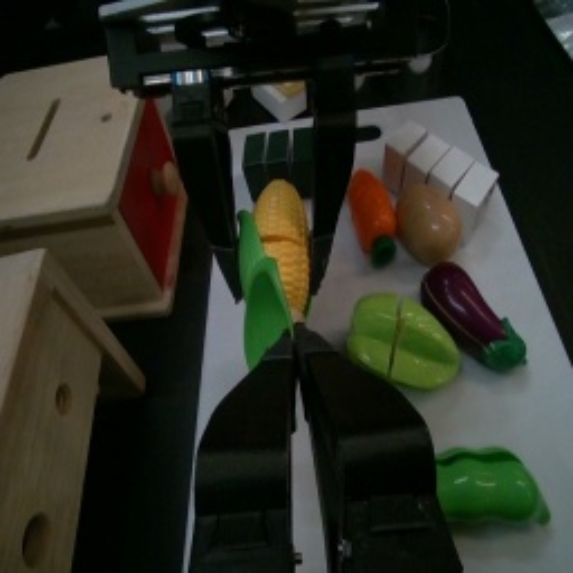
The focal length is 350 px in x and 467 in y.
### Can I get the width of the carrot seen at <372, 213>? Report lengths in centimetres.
2.9

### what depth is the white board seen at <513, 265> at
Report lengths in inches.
10.3

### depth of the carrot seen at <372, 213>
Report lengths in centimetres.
27.0

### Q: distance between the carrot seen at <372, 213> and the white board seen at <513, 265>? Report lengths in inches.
4.3

